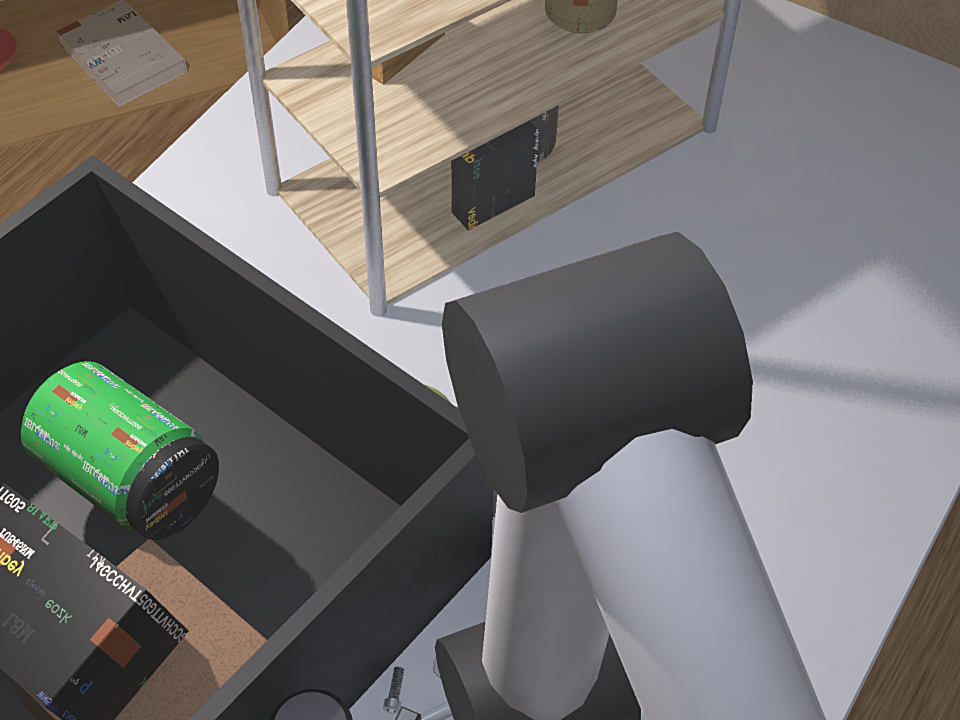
How far back from the lens is the spot at pixel x=898, y=684? Reply in plain English.
Depth: 1.79 metres.
depth check: the bolt located at x=394, y=692 vs the box located at x=495, y=176, which is farther
Reply in plain English.
The box is farther.
Give me the depth of the jar located at x=120, y=450. Reply in plain English.
Around 1.03 metres.
How far back from the lens is the spot at pixel x=43, y=170? Reply in plain English.
The spot at pixel x=43, y=170 sits about 2.27 metres away.
Estimate the distance from the camera to the spot at pixel x=474, y=74. Reply in plain English.
It's 1.24 metres away.
In the actual world, the box located at x=495, y=176 is how far from the jar located at x=120, y=450? Reply in plain English.
roughly 0.43 metres
